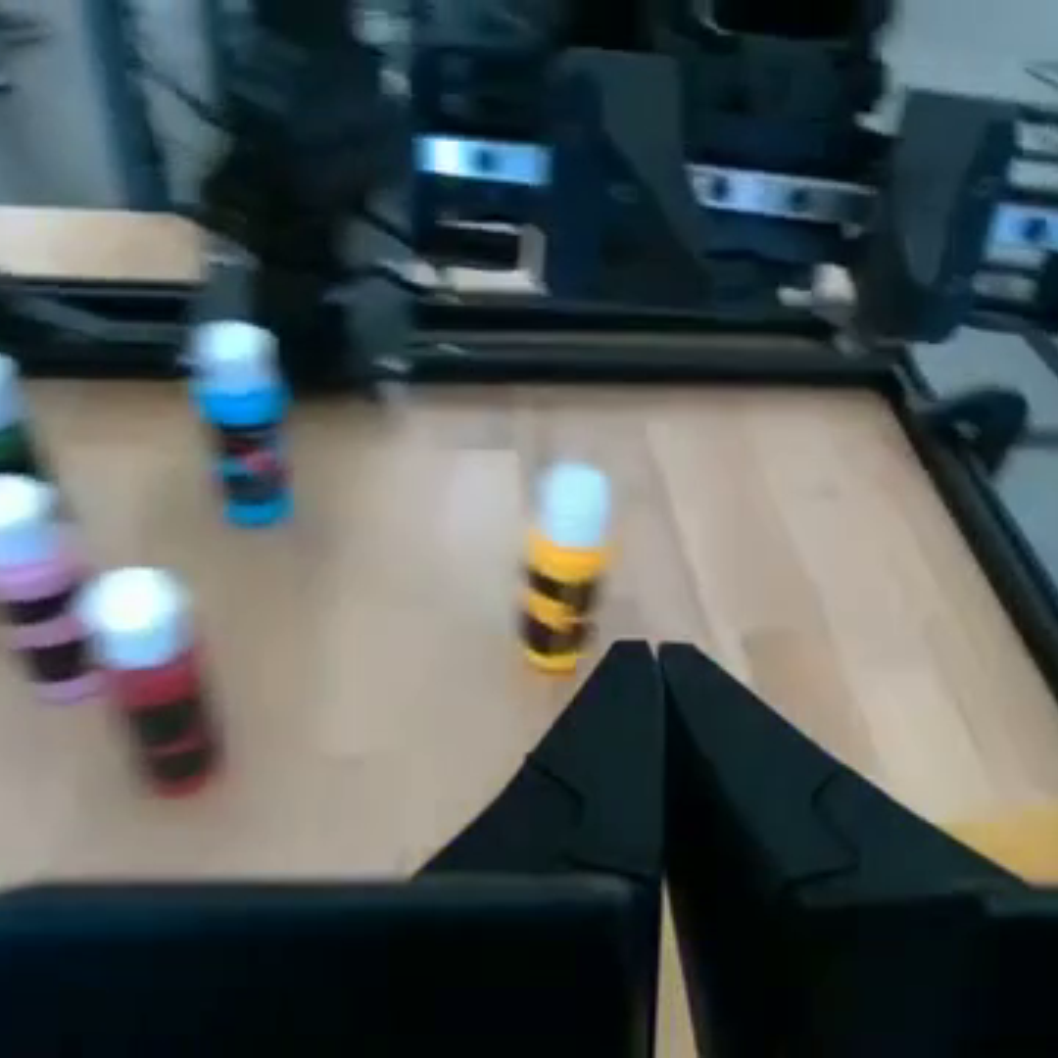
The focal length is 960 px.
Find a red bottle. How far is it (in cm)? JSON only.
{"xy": [136, 603], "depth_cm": 30.6}
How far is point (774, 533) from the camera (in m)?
0.509
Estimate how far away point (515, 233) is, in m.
0.258
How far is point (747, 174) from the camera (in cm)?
24.4
